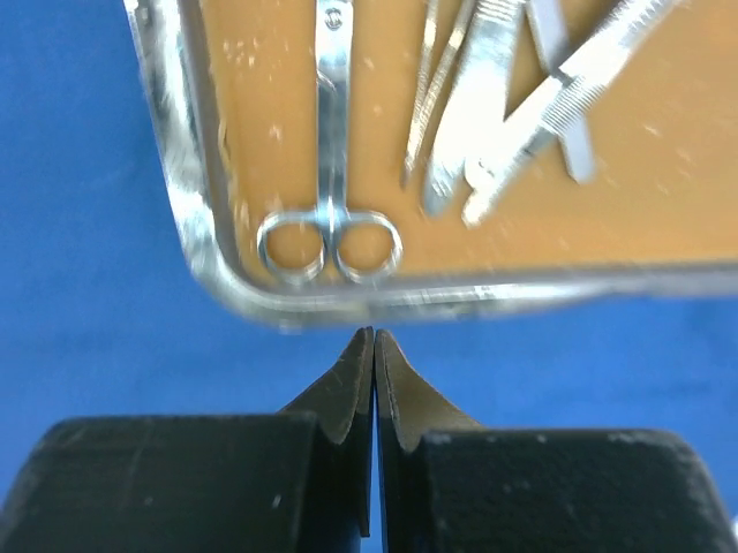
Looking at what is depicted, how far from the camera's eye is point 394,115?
152mm

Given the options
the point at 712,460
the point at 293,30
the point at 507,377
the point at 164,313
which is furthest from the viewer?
the point at 712,460

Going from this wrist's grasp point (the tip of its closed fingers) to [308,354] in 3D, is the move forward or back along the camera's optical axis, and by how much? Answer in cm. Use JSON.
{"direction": "forward", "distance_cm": 5.0}

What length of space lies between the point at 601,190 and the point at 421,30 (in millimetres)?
93

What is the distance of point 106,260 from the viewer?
0.166 meters

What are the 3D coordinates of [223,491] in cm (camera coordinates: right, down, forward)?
(-1.1, 1.4, 3.0)

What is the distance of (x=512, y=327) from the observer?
0.207 m

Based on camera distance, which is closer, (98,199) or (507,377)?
(98,199)

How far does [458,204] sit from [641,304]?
0.108 meters

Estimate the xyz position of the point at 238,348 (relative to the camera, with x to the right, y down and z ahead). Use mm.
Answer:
(-60, 28, 192)

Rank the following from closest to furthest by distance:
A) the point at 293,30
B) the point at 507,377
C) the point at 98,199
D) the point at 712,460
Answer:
the point at 293,30 → the point at 98,199 → the point at 507,377 → the point at 712,460

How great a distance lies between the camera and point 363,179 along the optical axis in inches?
6.35

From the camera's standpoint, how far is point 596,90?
0.154 meters

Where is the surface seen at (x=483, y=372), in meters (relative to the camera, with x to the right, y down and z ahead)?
(0.051, 0.043, 0.218)

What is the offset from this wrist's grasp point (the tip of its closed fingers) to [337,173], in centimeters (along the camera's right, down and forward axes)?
(-1.3, -5.6, 0.8)

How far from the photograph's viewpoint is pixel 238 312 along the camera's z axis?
0.578 feet

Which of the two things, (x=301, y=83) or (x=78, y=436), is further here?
(x=301, y=83)

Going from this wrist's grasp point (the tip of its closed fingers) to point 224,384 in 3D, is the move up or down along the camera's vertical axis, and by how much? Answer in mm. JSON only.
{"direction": "down", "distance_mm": 27}

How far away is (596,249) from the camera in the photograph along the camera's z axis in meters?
0.189

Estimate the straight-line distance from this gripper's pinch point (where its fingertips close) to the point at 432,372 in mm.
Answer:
74

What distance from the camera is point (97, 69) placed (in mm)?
136

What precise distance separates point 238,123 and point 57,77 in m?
0.054

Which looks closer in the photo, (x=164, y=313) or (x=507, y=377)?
(x=164, y=313)

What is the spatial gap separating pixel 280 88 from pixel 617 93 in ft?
0.382

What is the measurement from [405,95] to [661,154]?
0.338ft

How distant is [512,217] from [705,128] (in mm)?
78

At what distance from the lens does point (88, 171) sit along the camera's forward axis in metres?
0.150
